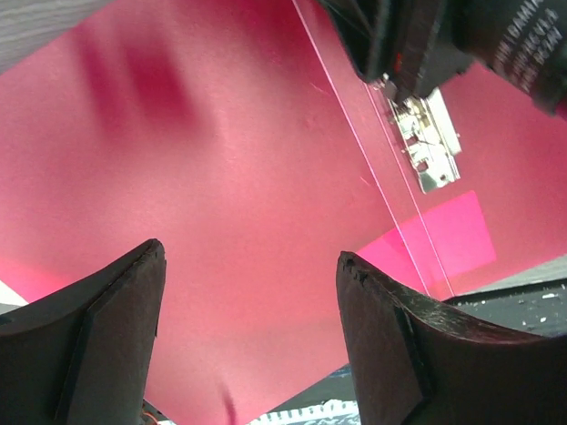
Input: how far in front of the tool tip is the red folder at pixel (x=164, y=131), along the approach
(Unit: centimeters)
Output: About 12.1 centimeters along the axis.
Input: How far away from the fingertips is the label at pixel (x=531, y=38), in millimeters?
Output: 110 millimeters away.
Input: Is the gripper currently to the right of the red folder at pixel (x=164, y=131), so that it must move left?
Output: yes
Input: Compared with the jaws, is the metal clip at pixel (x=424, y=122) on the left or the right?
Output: I'd say right.
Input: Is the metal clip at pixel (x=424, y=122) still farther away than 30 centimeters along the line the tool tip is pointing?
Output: no
